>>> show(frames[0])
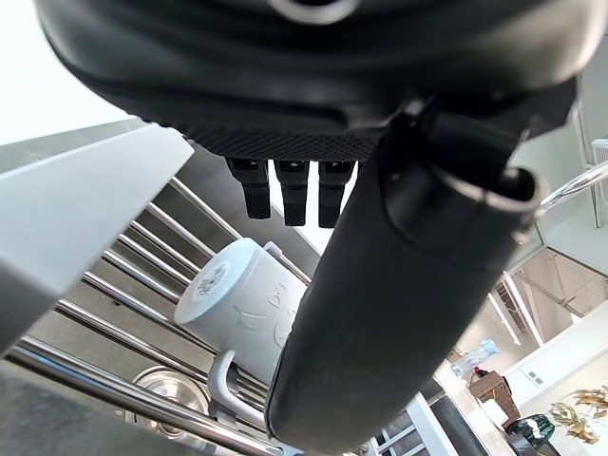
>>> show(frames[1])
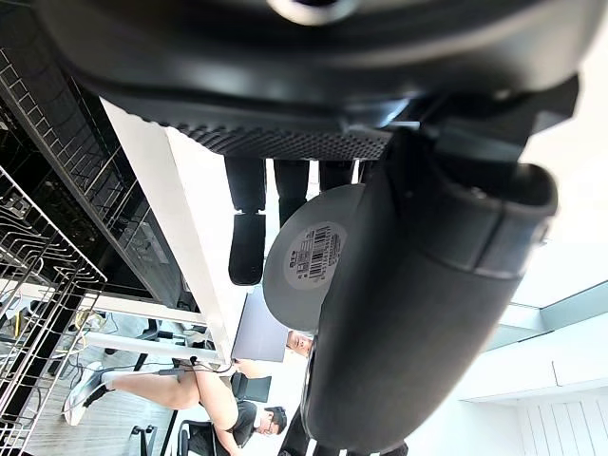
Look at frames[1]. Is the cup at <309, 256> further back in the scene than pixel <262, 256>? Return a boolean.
False
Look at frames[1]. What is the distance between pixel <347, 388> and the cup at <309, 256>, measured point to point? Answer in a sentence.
The distance from pixel <347, 388> to the cup at <309, 256> is 2.4 inches.
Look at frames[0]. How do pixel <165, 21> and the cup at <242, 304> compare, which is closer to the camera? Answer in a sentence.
When pixel <165, 21> and the cup at <242, 304> are compared by distance to the camera, the closer is pixel <165, 21>.
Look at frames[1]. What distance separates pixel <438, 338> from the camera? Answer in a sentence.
Pixel <438, 338> is at a depth of 2.0 inches.
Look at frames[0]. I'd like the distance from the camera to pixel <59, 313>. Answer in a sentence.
Pixel <59, 313> has a depth from the camera of 6.4 inches.
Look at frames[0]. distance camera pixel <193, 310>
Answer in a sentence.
The camera is separated from pixel <193, 310> by 7.0 inches.
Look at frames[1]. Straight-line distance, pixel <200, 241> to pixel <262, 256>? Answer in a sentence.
The distance separating pixel <200, 241> and pixel <262, 256> is roughly 8.7 inches.
